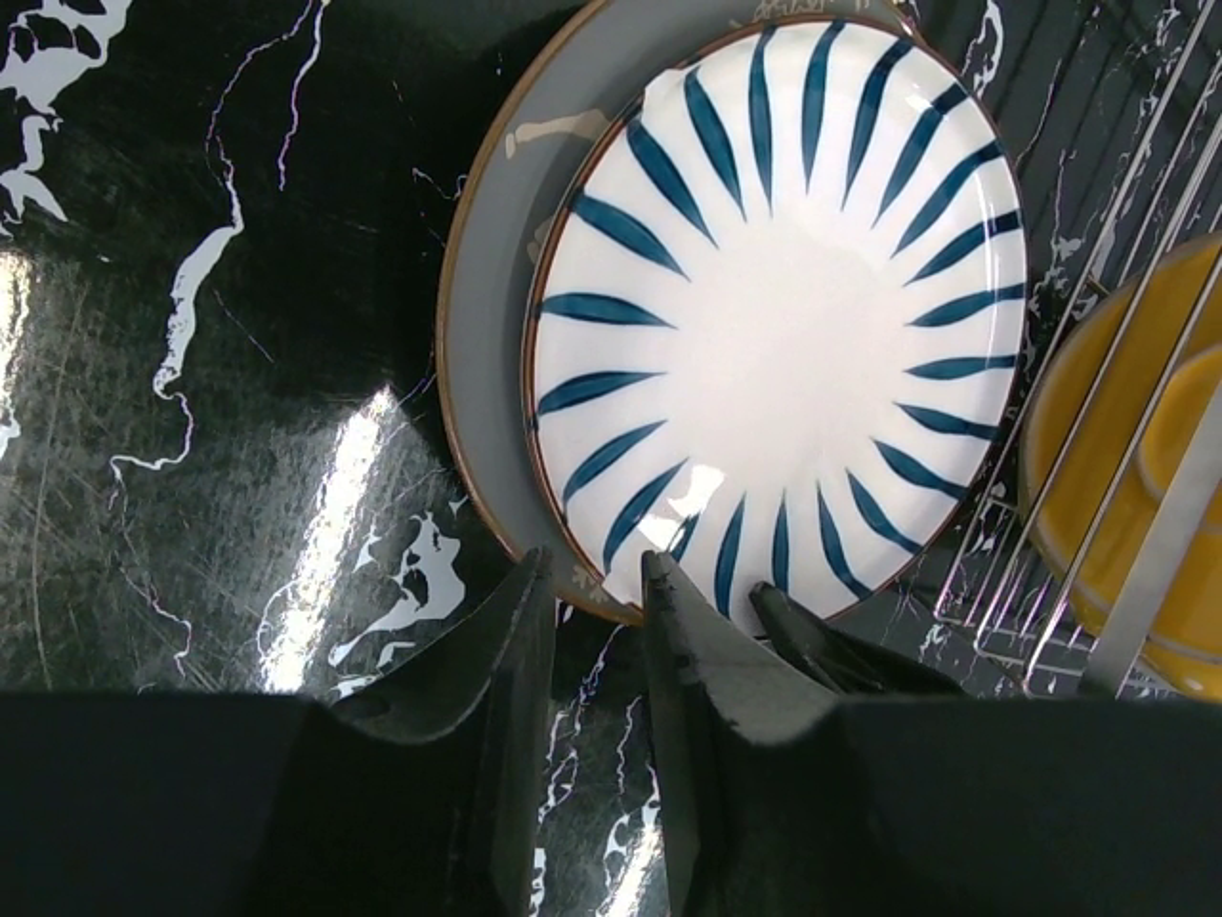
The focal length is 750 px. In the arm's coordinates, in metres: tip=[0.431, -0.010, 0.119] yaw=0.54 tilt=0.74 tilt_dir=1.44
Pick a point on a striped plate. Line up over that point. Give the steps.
Striped plate: at (774, 329)
Going straight down, the gripper lands at: (487, 470)
Error right in the picture ≈ 0.101 m
Error up in the picture ≈ 0.033 m
Picture right, in the arm's axes = (cos(yaw), sin(yaw)) = (cos(0.54), sin(0.54)) = (0.858, 0.514)
Picture up, in the arm's axes = (-sin(yaw), cos(yaw)) = (-0.514, 0.858)
Move = error right * picture right + error up * picture up = 0.101 * (0.858, 0.514) + 0.033 * (-0.514, 0.858) = (0.070, 0.080) m
Target = tip + move = (0.431, -0.010) + (0.070, 0.080) = (0.501, 0.070) m
Length of the move = sqrt(0.070^2 + 0.080^2) = 0.106 m
Lined up already (within 0.02 m)? 0.106 >= 0.02, so no
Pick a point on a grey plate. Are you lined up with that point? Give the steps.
Grey plate: at (617, 42)
Going straight down, the gripper lands at: (487, 470)
Error right in the picture ≈ 0.034 m
Error up in the picture ≈ 0.107 m
Picture right, in the arm's axes = (cos(yaw), sin(yaw)) = (cos(0.54), sin(0.54)) = (0.858, 0.514)
Picture up, in the arm's axes = (-sin(yaw), cos(yaw)) = (-0.514, 0.858)
Move = error right * picture right + error up * picture up = 0.034 * (0.858, 0.514) + 0.107 * (-0.514, 0.858) = (-0.026, 0.109) m
Target = tip + move = (0.431, -0.010) + (-0.026, 0.109) = (0.405, 0.099) m
Length of the move = sqrt((-0.026)^2 + 0.109^2) = 0.112 m
Lined up (within 0.02 m)? 0.112 >= 0.02, so no
